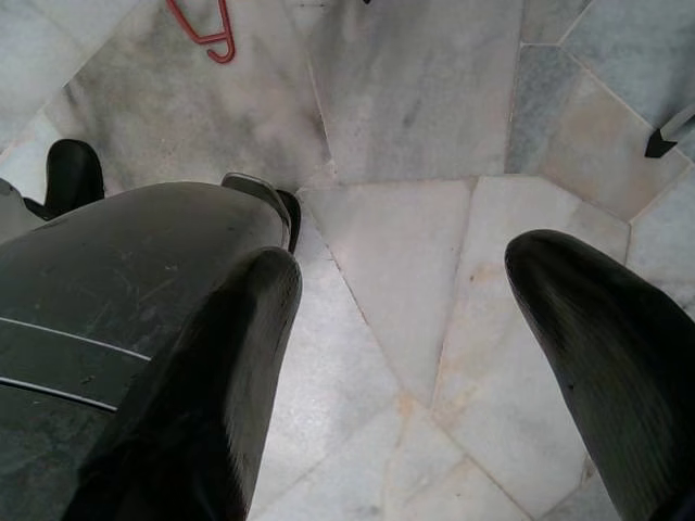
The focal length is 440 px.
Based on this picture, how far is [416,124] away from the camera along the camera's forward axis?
1.934ft

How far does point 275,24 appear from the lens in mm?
559

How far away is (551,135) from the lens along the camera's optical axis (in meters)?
0.598

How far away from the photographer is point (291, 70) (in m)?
0.571

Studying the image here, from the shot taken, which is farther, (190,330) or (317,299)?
(317,299)

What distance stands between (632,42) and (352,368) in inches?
22.96

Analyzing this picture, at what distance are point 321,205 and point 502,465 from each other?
0.483 m

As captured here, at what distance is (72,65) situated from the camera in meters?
0.562

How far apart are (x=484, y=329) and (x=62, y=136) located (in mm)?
638

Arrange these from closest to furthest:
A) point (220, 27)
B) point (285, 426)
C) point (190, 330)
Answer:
point (190, 330)
point (220, 27)
point (285, 426)

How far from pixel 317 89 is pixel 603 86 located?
0.383m

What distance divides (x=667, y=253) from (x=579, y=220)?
0.145 metres

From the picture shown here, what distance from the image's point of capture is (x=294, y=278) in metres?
0.104

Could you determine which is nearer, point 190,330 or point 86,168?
point 190,330

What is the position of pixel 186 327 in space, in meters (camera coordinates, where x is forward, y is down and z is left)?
(0.068, 0.011, 0.025)

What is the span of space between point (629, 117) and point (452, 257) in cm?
30.5

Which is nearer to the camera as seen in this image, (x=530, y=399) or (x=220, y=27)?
(x=220, y=27)

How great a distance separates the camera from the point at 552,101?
23.22 inches

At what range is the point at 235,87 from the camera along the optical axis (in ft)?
1.879

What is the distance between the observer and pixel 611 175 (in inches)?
24.12

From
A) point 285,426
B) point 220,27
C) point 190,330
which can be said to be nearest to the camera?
point 190,330

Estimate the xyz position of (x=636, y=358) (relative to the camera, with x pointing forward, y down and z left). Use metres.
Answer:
(0.063, 0.014, -0.041)

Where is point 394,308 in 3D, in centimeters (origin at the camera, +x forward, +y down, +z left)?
(63.3, 7.4, -6.8)
